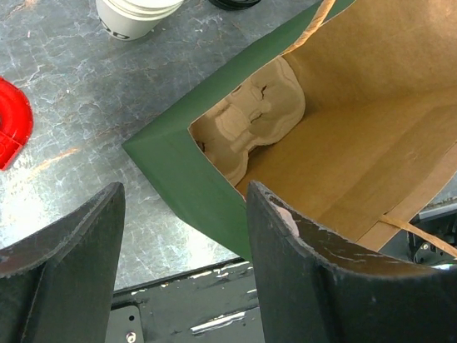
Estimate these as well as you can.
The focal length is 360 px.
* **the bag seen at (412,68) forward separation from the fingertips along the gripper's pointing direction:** 5.8 in.
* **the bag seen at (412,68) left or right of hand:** Right.
